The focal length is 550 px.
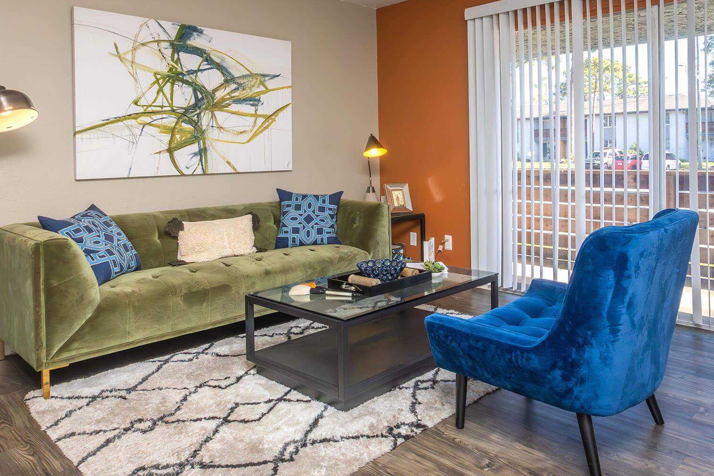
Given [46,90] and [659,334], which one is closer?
[659,334]

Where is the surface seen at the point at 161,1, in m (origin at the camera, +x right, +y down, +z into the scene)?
(-1.41, -1.75, 4.13)

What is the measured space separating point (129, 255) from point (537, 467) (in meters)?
2.79

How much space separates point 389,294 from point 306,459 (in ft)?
3.28

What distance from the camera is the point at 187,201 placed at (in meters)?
4.45

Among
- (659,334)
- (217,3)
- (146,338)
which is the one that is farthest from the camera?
(217,3)

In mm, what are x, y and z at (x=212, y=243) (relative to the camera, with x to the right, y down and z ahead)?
(-989, 27, 4046)

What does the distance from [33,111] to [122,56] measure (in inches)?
37.3

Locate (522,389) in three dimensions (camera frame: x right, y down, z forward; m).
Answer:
(0.63, 0.57, 2.06)

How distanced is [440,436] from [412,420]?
0.18 meters

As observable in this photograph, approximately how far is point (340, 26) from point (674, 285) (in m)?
4.12

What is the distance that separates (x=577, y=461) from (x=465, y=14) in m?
3.72

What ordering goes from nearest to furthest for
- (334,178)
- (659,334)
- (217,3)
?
(659,334), (217,3), (334,178)

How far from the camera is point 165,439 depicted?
8.08 ft

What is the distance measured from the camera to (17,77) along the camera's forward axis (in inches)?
143

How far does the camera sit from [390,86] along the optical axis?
17.8 ft

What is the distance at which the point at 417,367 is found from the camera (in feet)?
9.39

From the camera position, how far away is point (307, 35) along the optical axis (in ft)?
16.2

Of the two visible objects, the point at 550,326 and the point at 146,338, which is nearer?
the point at 550,326

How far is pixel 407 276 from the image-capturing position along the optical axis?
10.7 feet

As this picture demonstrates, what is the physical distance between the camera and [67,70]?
3808 millimetres

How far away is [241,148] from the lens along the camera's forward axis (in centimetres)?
462

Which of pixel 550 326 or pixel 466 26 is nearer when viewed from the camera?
pixel 550 326
